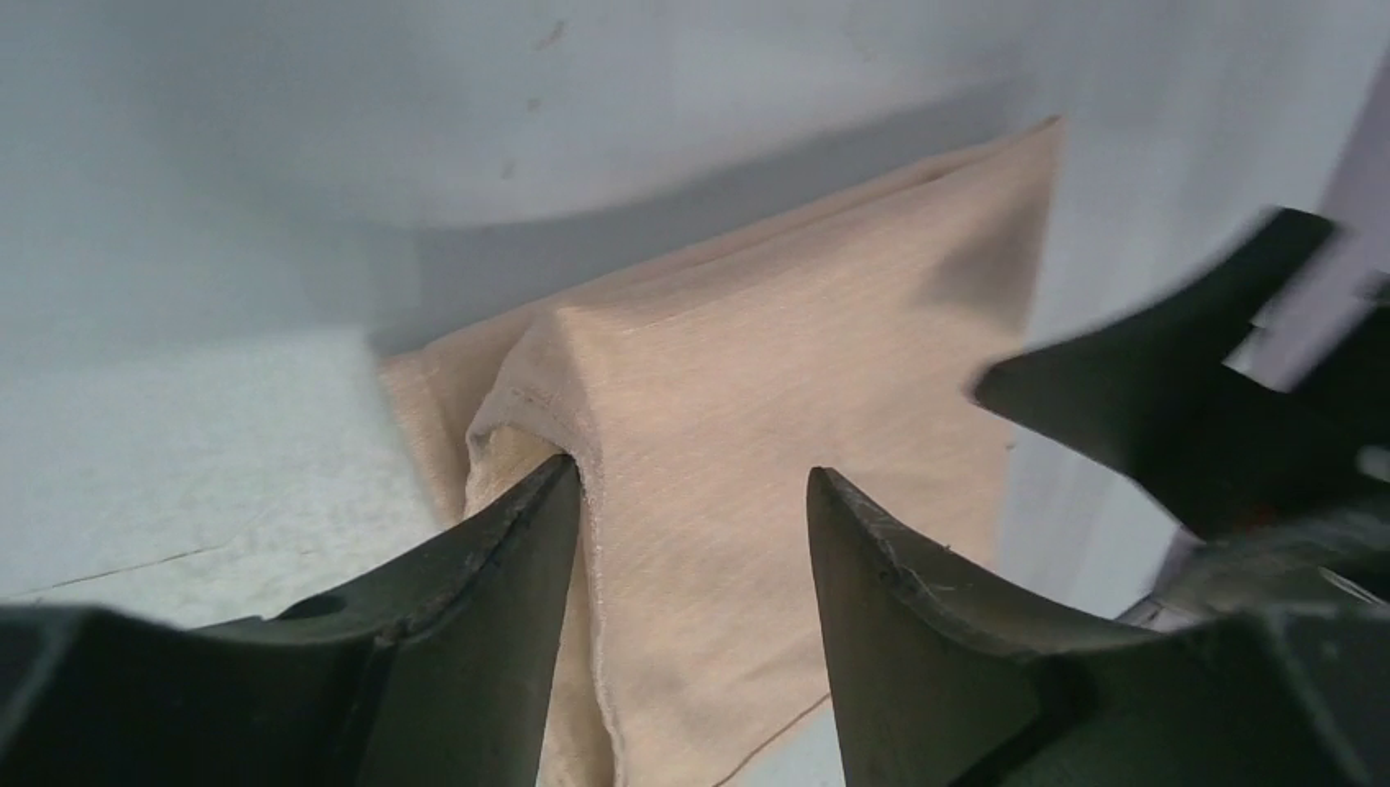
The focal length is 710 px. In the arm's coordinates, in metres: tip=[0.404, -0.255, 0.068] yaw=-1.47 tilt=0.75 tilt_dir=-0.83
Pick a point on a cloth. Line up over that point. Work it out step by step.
Cloth: at (774, 353)
Spot straight below the gripper: (588, 403)
Error right in the picture ≈ 0.072 m
Error up in the picture ≈ -0.007 m (measured in the arm's xy plane; from this camera angle, the point appears above the landing spot)
Picture right, in the arm's axes = (cos(yaw), sin(yaw)) = (cos(-1.47), sin(-1.47)) = (0.101, -0.995)
Picture up, in the arm's axes = (-sin(yaw), cos(yaw)) = (0.995, 0.101)
Move = error right · picture right + error up · picture up = 0.072 · (0.101, -0.995) + (-0.007) · (0.995, 0.101) = (0.000, -0.072) m
Target = tip + move = (0.404, -0.255) + (0.000, -0.072) = (0.404, -0.327) m
Distance to move = √(0.000² + (-0.072)²) = 0.072 m
Lined up to begin with (within 0.02 m)? 0.072 ≥ 0.02, so no
